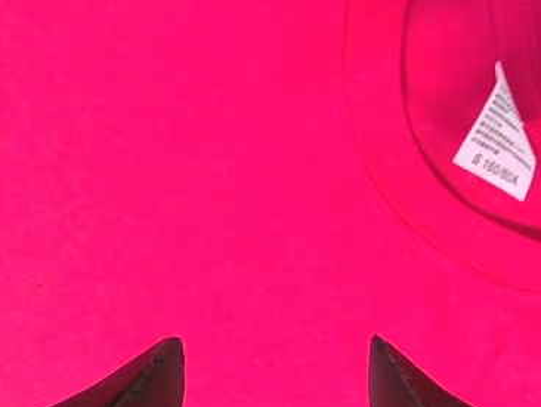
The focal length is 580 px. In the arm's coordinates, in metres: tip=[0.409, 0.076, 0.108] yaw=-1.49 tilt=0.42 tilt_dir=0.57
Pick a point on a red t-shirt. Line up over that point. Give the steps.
Red t-shirt: at (99, 142)
Spot straight below the gripper: (331, 215)
Offset right in the image ~ -0.093 m
Offset up in the image ~ 0.026 m
Image right, in the arm's axes = (cos(yaw), sin(yaw)) = (cos(-1.49), sin(-1.49)) = (0.081, -0.997)
Image up, in the arm's axes = (-sin(yaw), cos(yaw)) = (0.997, 0.081)
Move = offset right * image right + offset up * image up = -0.093 * (0.081, -0.997) + 0.026 * (0.997, 0.081) = (0.018, 0.095) m
Target = tip + move = (0.409, 0.076) + (0.018, 0.095) = (0.427, 0.171) m
Distance to move = sqrt(0.018**2 + 0.095**2) = 0.097 m
Lined up before moving (within 0.02 m)? 0.097 >= 0.02, so no
